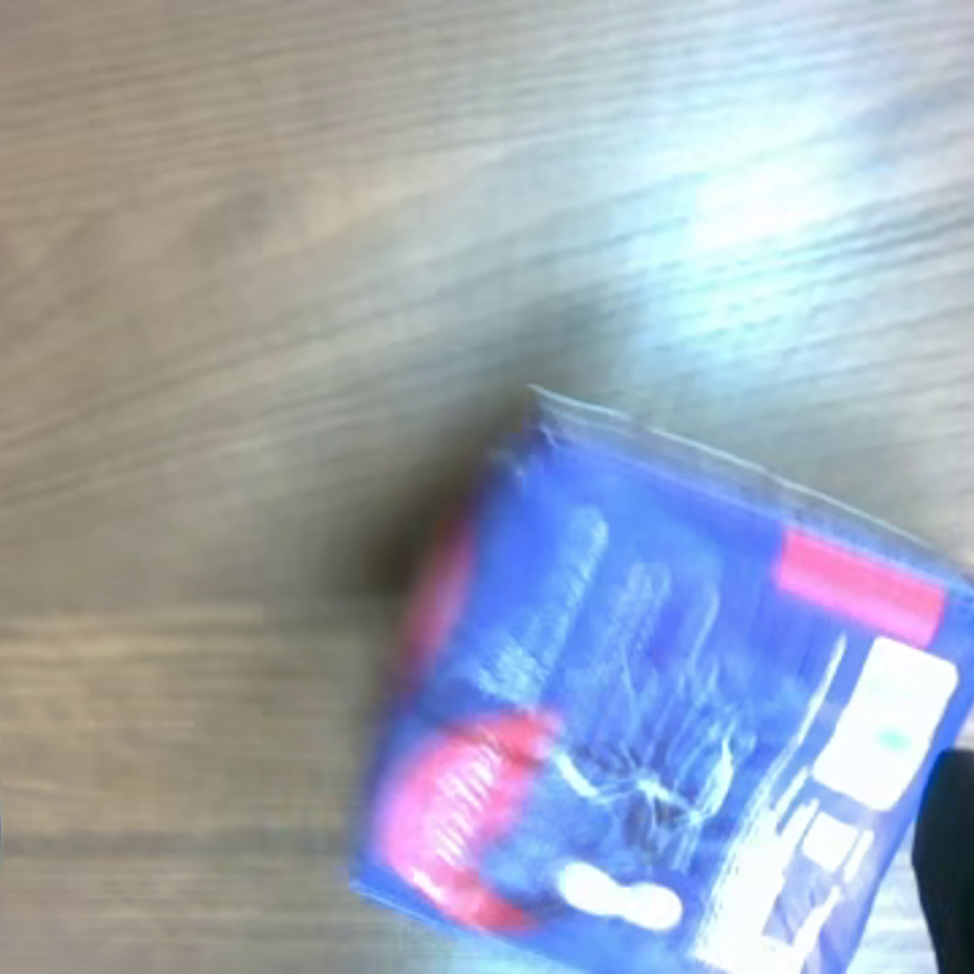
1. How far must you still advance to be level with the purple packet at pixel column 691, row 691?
Depth-wise, along the approach, the purple packet at pixel column 691, row 691 lies in front of the fingers by 8.6 cm.
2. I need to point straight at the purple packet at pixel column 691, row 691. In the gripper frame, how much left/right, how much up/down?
Aligning the claw with the purple packet at pixel column 691, row 691 in the tool frame takes 5.7 cm right and 5.5 cm down.
